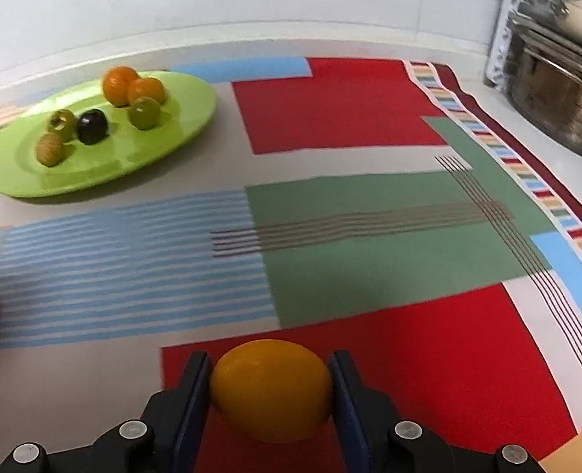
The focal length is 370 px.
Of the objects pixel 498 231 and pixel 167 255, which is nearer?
pixel 167 255

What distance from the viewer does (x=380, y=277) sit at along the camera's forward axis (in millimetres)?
191

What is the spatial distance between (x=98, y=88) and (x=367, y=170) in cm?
29.2

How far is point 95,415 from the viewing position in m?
0.126

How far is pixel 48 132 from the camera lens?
0.263 meters

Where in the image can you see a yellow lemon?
(271, 387)

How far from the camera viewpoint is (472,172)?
0.277 metres

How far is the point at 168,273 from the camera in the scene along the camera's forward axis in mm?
184

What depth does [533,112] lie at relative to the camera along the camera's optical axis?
0.377 m

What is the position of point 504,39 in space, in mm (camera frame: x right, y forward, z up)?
(299, 400, 277)

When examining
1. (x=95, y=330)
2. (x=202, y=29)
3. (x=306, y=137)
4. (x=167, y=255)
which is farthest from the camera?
(x=202, y=29)

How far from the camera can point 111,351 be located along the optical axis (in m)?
0.148

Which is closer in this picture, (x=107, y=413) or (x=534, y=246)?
(x=107, y=413)

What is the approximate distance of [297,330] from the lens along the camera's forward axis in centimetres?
16.5

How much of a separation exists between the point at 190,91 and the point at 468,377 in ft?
1.034

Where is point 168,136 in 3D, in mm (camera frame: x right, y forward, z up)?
(-92, 263, 77)

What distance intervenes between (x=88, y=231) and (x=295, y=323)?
0.455 feet

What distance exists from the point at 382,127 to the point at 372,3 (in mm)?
200
